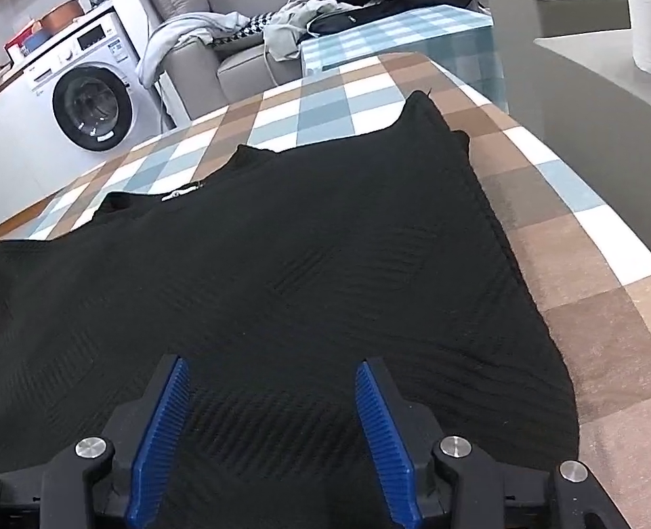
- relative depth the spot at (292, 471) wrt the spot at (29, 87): -1836 millimetres
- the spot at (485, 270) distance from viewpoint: 199 millimetres
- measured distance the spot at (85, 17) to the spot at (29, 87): 650 millimetres
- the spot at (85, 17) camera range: 1761 millimetres
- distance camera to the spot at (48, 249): 381 millimetres
